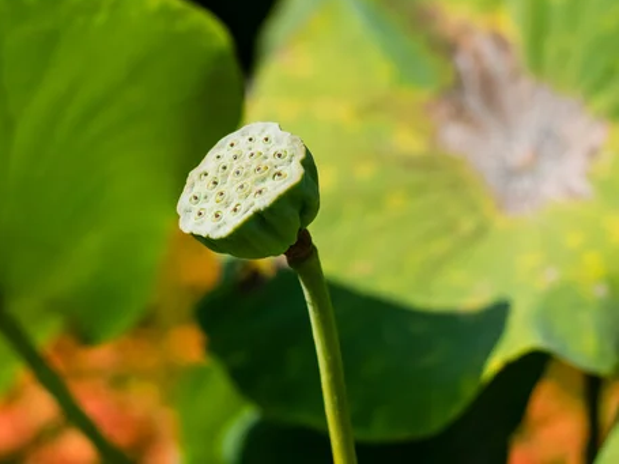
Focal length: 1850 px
Tell me the distance from the viewpoint to the large green leaf @ column 374, row 353. Answer in feet.
Answer: about 5.0 ft
